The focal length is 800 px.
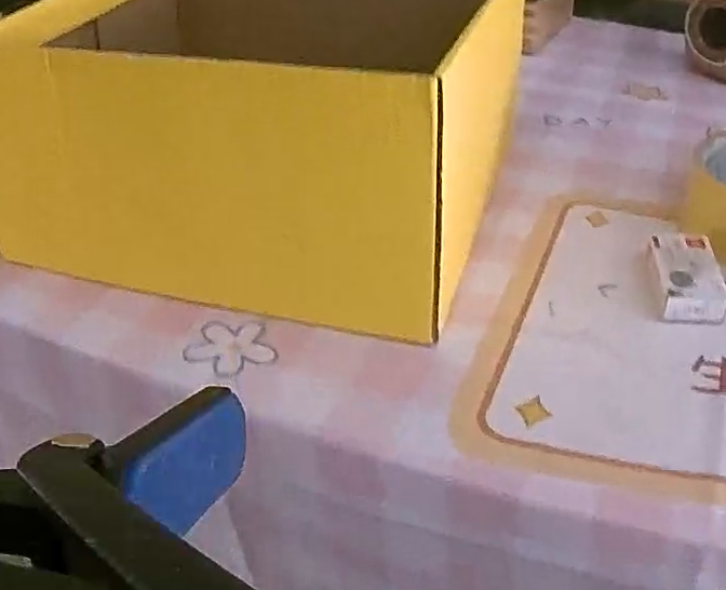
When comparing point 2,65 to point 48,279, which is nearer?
point 2,65

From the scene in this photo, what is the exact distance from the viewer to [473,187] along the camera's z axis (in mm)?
366

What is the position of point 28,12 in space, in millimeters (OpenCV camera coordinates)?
(-176, -137, 371)

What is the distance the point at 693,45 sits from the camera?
58.4 centimetres

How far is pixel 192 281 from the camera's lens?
354 millimetres

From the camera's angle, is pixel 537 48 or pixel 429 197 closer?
pixel 429 197

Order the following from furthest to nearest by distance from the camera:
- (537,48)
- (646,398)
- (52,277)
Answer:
1. (537,48)
2. (52,277)
3. (646,398)

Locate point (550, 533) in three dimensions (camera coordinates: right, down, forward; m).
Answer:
(0.063, 0.084, 0.268)

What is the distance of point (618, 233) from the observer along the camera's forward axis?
1.322ft

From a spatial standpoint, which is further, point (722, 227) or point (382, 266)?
point (722, 227)

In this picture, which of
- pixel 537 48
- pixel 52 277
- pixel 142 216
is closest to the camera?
pixel 142 216

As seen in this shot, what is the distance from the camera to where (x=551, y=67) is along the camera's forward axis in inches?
23.76

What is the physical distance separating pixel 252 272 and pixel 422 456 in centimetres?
10.9

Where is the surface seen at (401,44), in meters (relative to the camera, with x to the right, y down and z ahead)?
(0.021, -0.151, 0.472)

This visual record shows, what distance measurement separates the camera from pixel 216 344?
339 millimetres

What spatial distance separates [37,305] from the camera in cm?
36.4

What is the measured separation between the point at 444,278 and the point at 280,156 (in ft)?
0.273

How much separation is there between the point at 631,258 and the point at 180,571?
0.348 metres

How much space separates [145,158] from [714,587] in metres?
0.273

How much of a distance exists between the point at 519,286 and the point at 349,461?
124 mm

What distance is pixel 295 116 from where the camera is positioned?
0.290 m

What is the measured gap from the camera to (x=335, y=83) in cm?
27.7

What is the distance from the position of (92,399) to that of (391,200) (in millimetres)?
166
